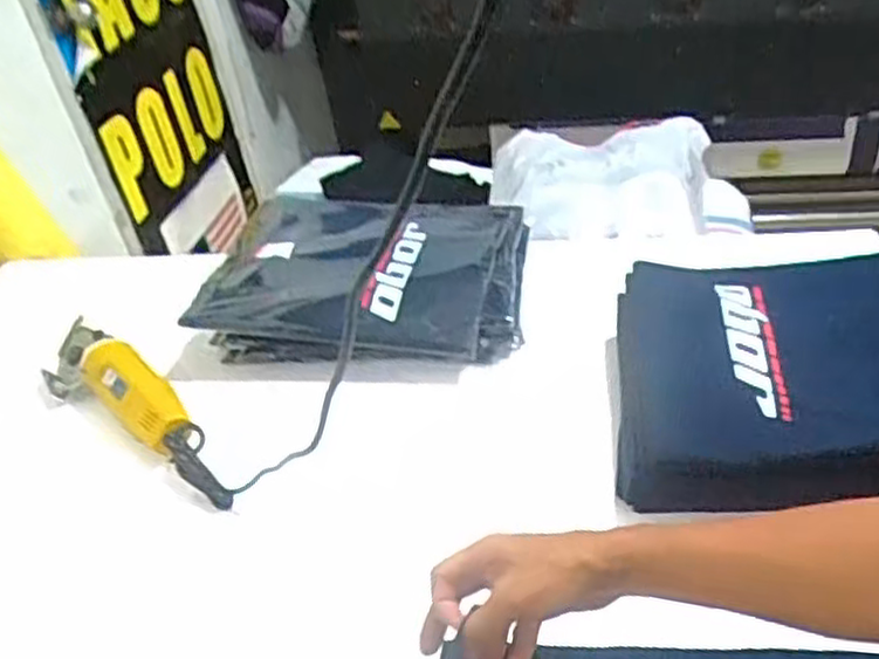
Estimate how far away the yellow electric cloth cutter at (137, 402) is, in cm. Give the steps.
Opposite edges: (43, 369), (234, 500)
Physical size across the view ≈ 24.5 cm
Size in pixels = √((234 - 43)² + (500 - 369)²) = 232 px
Focal length ≈ 830 px
Depth = focal length × physical size / size in pixels = 830 × 24.5 / 232 = 87.7 cm
